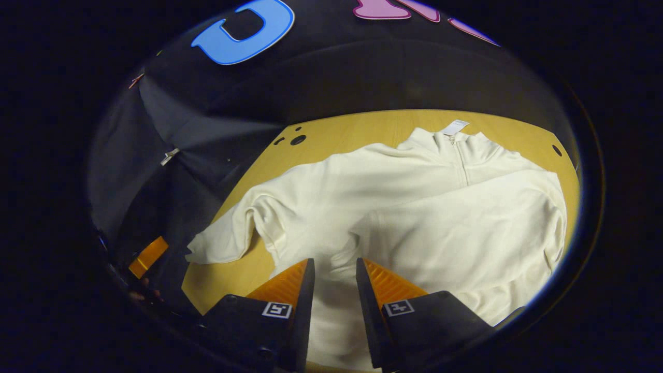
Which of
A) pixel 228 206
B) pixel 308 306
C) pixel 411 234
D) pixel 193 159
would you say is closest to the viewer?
pixel 308 306

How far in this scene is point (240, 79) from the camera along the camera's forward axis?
0.33 metres

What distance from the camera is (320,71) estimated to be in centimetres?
31.1

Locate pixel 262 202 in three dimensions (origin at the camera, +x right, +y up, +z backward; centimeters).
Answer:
(-12.0, -2.4, -27.0)

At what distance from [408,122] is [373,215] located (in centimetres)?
30.9

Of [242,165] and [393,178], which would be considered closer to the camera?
[393,178]

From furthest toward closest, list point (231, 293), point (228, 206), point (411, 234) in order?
1. point (228, 206)
2. point (231, 293)
3. point (411, 234)

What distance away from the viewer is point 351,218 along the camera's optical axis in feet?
0.75

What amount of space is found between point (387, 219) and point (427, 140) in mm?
210

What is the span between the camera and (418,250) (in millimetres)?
160

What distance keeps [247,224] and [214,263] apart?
17.5 cm

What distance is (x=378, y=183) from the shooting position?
0.834 feet

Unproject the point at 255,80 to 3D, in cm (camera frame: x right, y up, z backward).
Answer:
(-22.0, 35.8, -33.9)

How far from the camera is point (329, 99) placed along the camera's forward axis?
0.41 metres

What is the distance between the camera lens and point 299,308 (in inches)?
2.66

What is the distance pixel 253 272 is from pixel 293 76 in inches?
20.06

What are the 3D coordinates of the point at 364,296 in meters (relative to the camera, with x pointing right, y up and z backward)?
(0.020, -0.075, -0.083)

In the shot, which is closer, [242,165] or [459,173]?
[459,173]

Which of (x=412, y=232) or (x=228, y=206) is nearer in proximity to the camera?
(x=412, y=232)

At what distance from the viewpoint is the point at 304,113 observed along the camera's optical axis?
490 millimetres

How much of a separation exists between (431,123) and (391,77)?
16.4cm

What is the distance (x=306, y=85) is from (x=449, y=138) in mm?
386

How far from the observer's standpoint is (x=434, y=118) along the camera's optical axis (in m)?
0.34
